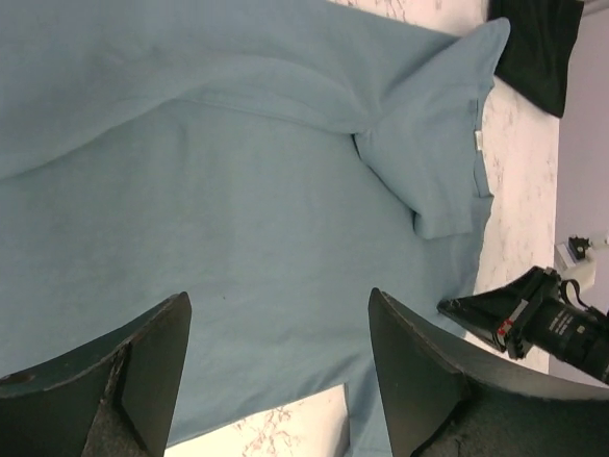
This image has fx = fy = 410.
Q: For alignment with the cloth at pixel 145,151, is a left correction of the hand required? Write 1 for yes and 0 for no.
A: 1
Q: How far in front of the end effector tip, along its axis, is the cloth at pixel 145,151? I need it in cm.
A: 16.4 cm
